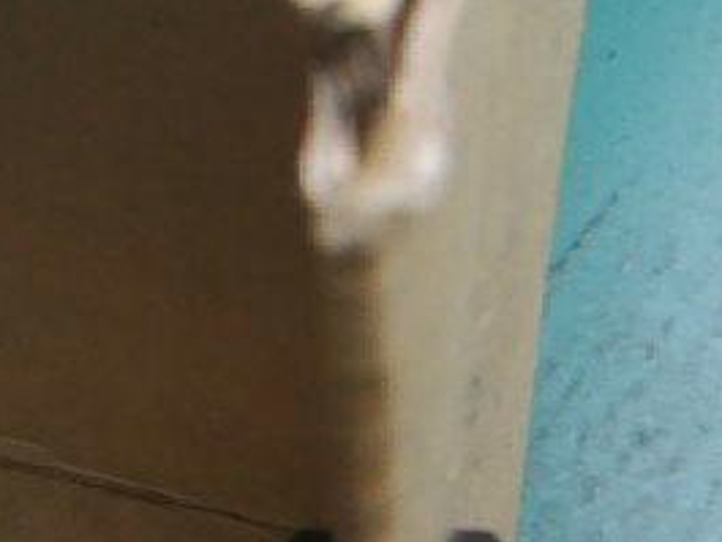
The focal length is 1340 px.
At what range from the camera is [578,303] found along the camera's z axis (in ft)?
0.899

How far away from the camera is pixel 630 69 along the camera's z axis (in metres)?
0.304

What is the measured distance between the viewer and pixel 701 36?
1.008 feet

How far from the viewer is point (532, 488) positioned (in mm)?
254
